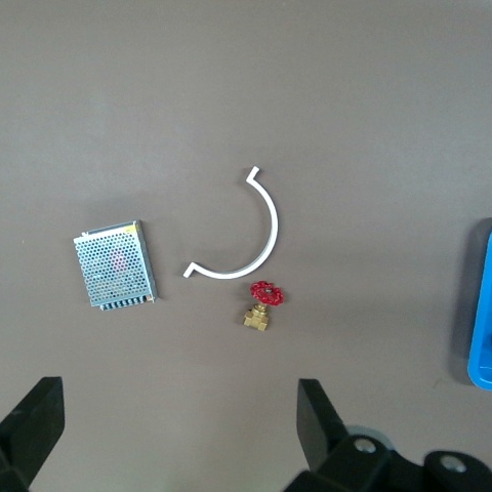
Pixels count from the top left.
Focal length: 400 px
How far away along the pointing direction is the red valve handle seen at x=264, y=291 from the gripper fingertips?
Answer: 43.4 centimetres.
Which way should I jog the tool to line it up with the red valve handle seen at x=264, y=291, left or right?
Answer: Right.
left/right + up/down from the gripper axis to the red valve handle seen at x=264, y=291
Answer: Right: 10.0 centimetres / down: 3.8 centimetres.
